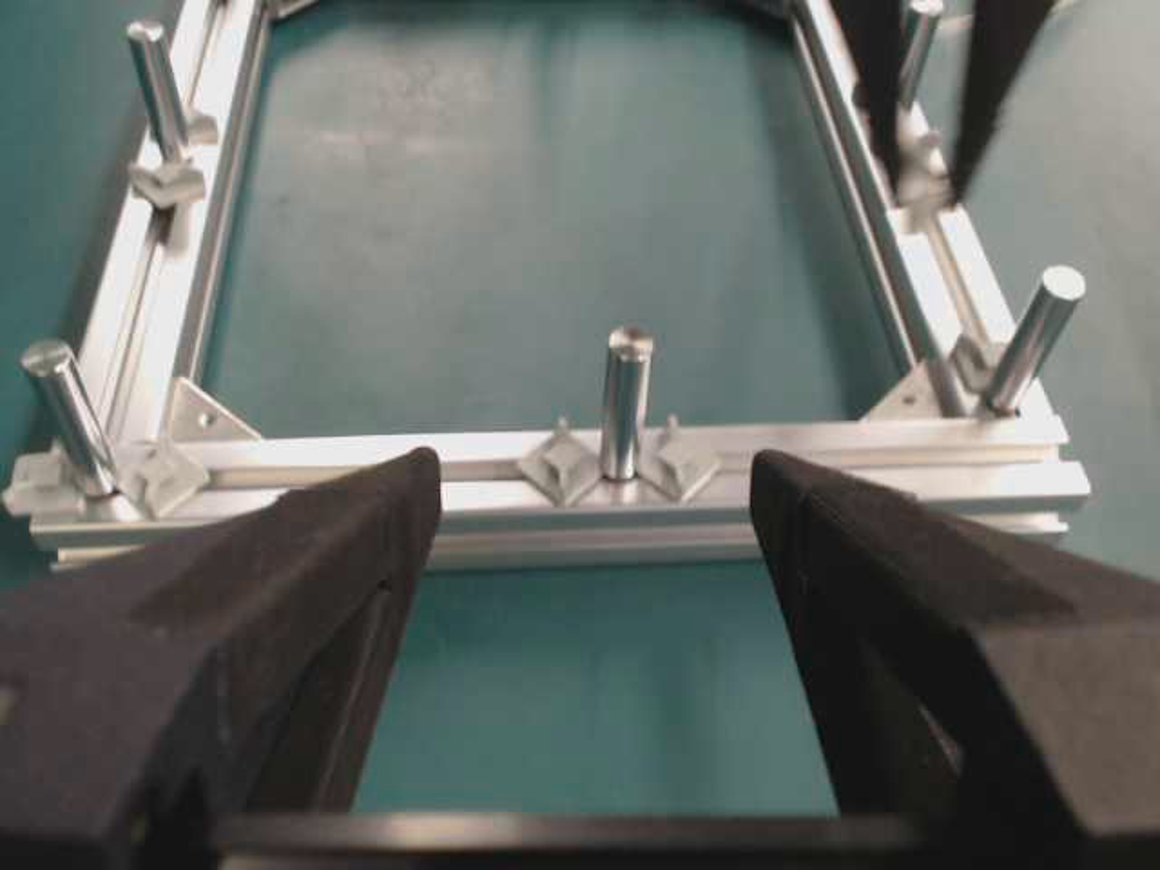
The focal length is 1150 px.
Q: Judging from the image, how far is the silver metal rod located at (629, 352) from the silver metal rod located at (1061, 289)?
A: 12.3cm
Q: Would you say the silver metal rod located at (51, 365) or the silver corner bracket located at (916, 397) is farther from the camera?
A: the silver corner bracket
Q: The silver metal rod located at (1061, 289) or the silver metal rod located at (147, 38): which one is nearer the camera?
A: the silver metal rod located at (1061, 289)
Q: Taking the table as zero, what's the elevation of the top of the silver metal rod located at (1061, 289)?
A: 8.1cm
